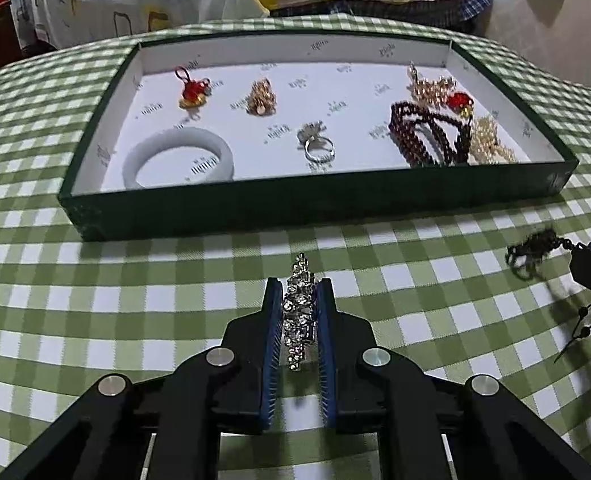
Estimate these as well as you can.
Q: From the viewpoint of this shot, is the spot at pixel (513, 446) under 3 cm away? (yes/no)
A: No
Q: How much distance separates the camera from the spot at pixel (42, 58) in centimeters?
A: Around 40.2 cm
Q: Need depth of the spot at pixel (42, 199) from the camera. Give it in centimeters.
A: Around 18.9 cm
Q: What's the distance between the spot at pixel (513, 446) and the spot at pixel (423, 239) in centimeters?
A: Around 14.0 cm
